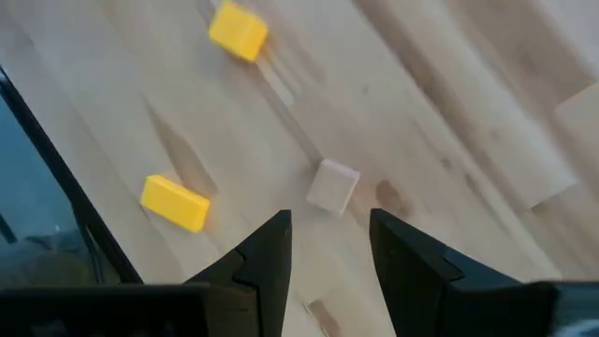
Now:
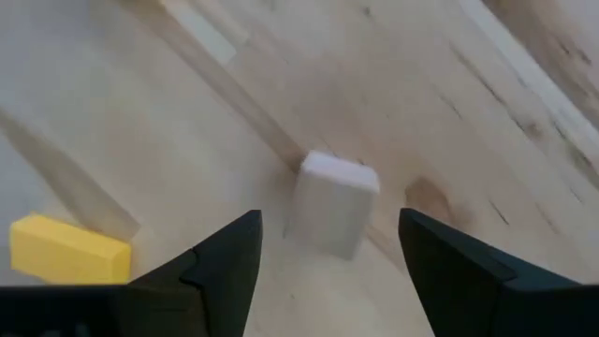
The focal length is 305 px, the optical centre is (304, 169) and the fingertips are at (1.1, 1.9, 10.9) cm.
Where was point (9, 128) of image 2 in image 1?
[157, 122]
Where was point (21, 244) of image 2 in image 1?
[150, 190]
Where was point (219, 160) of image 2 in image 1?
[274, 157]
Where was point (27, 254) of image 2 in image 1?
[152, 196]
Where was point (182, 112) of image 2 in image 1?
[259, 128]
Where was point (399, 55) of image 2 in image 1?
[381, 116]
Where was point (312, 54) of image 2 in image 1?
[335, 108]
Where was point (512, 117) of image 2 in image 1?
[436, 155]
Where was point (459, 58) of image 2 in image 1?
[412, 122]
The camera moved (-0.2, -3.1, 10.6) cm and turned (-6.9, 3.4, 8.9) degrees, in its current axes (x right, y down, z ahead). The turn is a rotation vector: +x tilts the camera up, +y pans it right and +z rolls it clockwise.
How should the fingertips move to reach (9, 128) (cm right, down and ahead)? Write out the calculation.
Match in image 1: (157, 122)
Lens distortion: small
Without the rotation = (157, 122) rotated by (6.9, -3.4, -8.9) degrees = (122, 108)
Shift in x = 122 - 9 = 113 px
Pixels from centre = 122 - 304 = -182 px
Depth = (focal length · move right - pixels from centre · move ahead) / shift = (305 · (-0.2) - (-182) · 10.6) / 113 = (-61 - (-1929.2)) / 113 = 1868.2 / 113 = 16.5 cm
Right of the camera ≈ -16.2 cm
Down from the camera ≈ -2.2 cm
From the fingertips = (right, down, depth) - fingertips = (-16.2, -2.2, 16.5) - (1.1, 1.9, 10.9) = (-17.3, -4.1, 5.6) cm
Between the fingers? no
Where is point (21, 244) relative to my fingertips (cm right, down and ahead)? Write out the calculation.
Match in image 1: (150, 190)
Lens distortion: small
Without the rotation = (150, 190) rotated by (6.9, -3.4, -8.9) degrees = (130, 179)
Shift in x = 130 - 21 = 109 px
Pixels from centre = 130 - 304 = -174 px
Depth = (focal length · move right - pixels from centre · move ahead) / shift = (305 · (-0.2) - (-174) · 10.6) / 109 = (-61 - (-1844.4)) / 109 = 1783.4 / 109 = 16.4 cm
Right of the camera ≈ -15.5 cm
Down from the camera ≈ 4.1 cm
From the fingertips = (right, down, depth) - fingertips = (-15.5, 4.1, 16.4) - (1.1, 1.9, 10.9) = (-16.6, 2.2, 5.5) cm
Between the fingers? no
